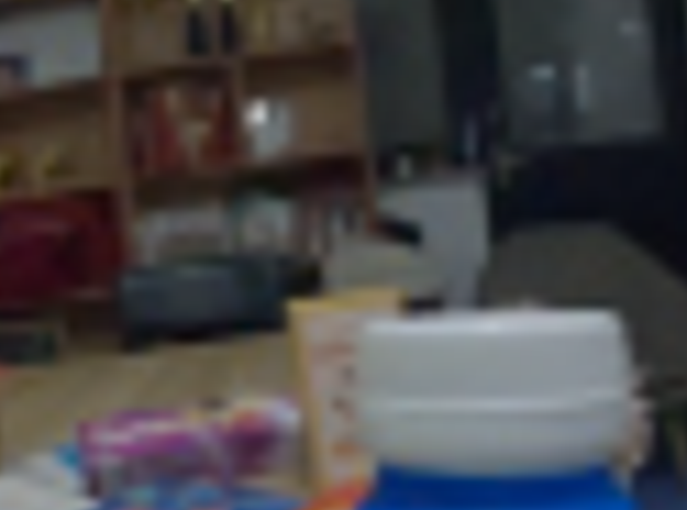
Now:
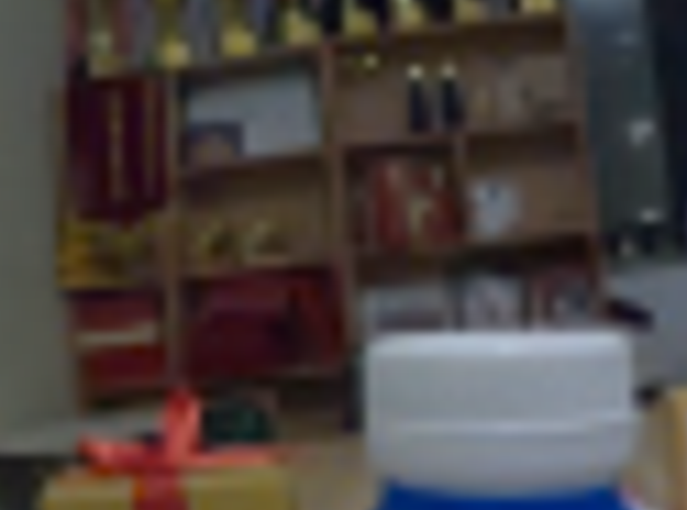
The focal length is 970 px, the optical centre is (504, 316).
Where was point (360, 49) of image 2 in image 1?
out of view
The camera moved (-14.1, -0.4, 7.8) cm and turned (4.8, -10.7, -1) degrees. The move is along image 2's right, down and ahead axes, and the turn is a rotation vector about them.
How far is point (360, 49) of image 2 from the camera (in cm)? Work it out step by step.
In image 1: out of view, so can't triangulate
Depth ≈ 318.9 cm
